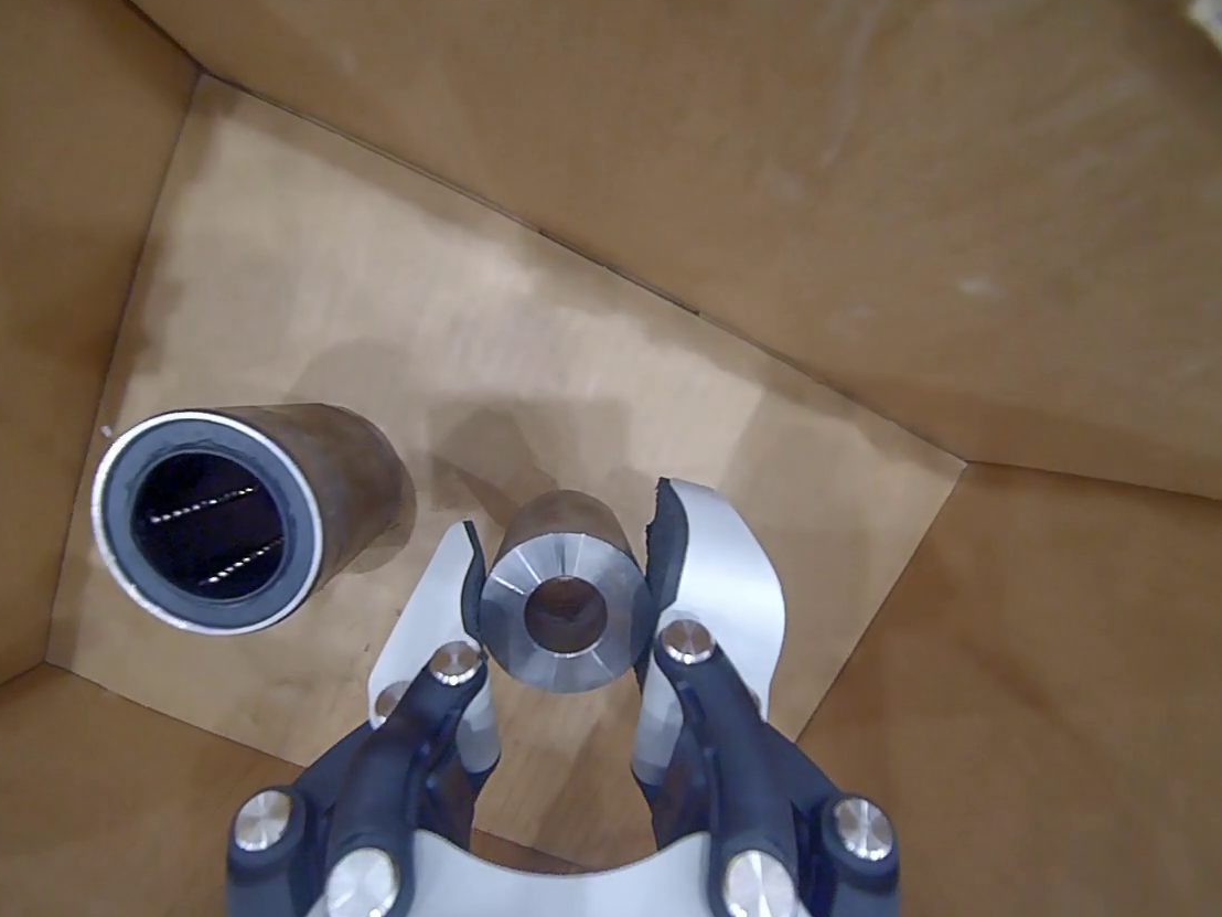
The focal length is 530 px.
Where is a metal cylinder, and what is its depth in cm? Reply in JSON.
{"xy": [227, 513], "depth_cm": 13.5}
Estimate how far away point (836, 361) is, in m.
0.152
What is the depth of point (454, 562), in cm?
10.7
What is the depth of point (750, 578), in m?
0.086
